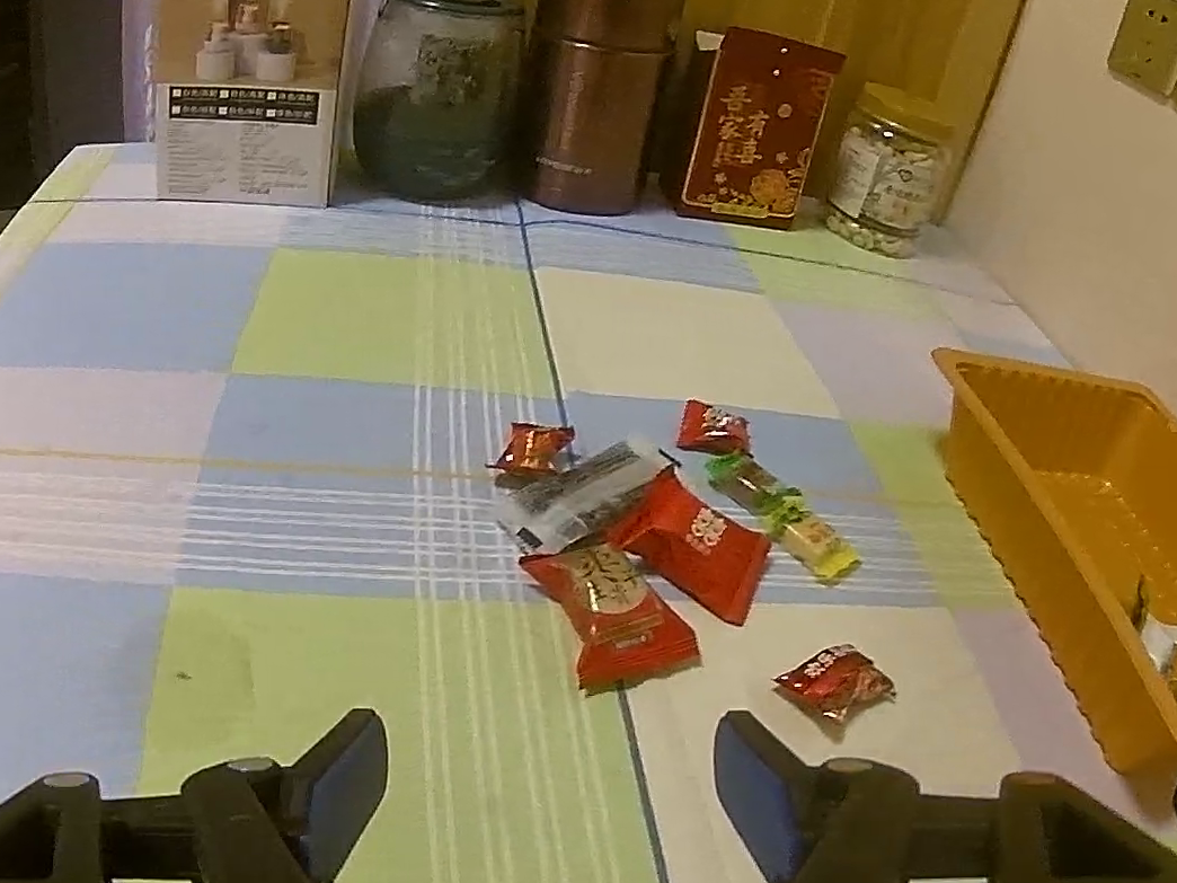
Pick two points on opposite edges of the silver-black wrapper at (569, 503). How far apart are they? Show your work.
True size ≈ 7.5 cm
Endpoints: (501, 527), (661, 473)
Apparent size = sqrt((661 - 501)^2 + (527 - 473)^2) = 169 px
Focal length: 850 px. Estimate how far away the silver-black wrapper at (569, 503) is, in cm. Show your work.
Depth = focal length * true size / apparent size = 850 * 7.5 / 169 = 37.7 cm
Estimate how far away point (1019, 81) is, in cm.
64.1
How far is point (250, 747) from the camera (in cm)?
27.1
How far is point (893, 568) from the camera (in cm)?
39.2
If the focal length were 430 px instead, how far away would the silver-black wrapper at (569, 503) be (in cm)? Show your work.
Depth = focal length * true size / apparent size = 430 * 7.5 / 169 = 19.1 cm
